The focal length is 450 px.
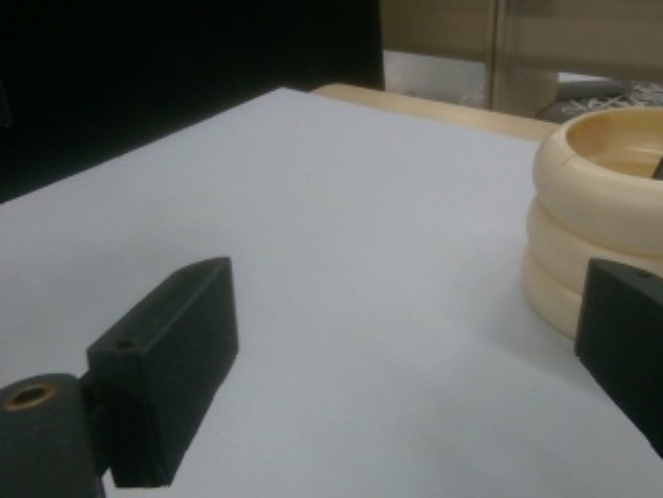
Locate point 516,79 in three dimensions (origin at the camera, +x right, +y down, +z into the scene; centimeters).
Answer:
(71.9, -65.5, 169.2)

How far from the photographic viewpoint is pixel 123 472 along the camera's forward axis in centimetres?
7.1

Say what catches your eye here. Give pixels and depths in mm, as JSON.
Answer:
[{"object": "holder", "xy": [657, 231], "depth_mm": 173}]

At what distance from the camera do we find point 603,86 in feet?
6.637

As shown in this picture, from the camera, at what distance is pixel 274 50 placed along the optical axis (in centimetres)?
130.8

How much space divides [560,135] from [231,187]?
303mm

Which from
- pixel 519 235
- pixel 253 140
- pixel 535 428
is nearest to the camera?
pixel 535 428

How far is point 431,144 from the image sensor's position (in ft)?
1.468

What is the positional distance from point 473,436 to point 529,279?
95 millimetres

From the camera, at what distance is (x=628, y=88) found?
2.043m

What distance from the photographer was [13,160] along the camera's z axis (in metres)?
0.760

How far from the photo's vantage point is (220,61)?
1119mm

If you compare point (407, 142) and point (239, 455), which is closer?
point (239, 455)

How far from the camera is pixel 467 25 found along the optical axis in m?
1.612

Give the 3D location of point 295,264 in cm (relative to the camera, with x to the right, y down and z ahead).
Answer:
(-2.6, 1.1, 32.8)

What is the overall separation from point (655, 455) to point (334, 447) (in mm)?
142

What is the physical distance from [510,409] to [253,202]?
27.7 cm

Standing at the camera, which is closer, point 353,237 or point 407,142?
point 353,237
